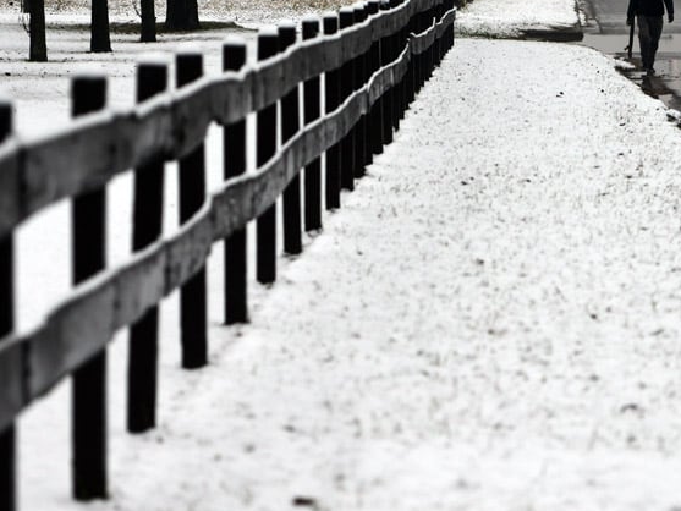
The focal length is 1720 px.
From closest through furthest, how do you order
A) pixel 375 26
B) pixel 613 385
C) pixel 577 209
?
1. pixel 613 385
2. pixel 577 209
3. pixel 375 26

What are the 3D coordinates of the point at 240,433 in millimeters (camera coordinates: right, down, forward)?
(-341, 606, 5857)

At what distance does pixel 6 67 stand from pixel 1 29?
13.6 metres

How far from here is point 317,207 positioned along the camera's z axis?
1027 cm

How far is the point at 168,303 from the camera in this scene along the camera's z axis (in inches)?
332

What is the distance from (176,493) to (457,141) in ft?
33.2

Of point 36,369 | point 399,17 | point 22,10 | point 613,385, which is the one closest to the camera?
point 36,369

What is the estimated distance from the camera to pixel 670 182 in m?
12.4

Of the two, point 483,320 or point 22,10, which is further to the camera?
point 22,10

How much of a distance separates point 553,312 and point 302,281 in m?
1.36

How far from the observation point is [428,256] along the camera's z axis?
9352mm

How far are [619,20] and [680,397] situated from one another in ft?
126

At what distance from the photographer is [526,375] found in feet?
22.1

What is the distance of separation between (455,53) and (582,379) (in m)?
22.8

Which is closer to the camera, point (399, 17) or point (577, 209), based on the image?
point (577, 209)

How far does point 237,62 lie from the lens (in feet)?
23.9

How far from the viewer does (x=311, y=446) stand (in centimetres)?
570

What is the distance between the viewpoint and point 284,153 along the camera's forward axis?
27.5ft

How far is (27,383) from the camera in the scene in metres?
4.11

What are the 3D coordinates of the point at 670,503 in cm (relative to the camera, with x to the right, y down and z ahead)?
(99, 74, 514)

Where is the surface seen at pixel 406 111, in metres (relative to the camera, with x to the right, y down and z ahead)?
(0.70, -1.51, 18.13)

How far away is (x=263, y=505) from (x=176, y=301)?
3552 millimetres

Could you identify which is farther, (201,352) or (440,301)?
(440,301)
